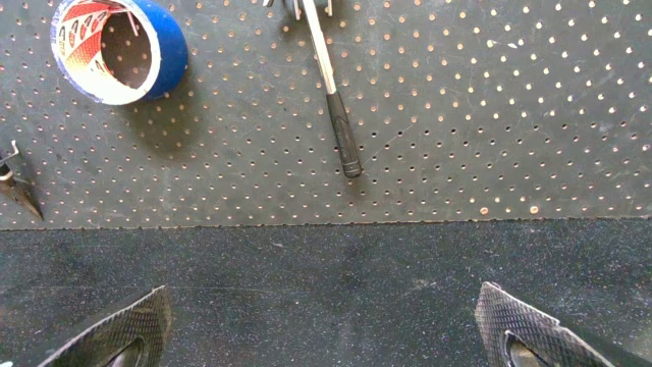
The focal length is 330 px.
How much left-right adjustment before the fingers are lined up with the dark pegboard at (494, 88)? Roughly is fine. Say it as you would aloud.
Six inches right.
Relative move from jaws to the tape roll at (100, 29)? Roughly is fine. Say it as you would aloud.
Eight inches left, two inches up and ten inches forward.
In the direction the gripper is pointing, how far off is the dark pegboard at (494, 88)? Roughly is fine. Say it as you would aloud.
Nine inches.
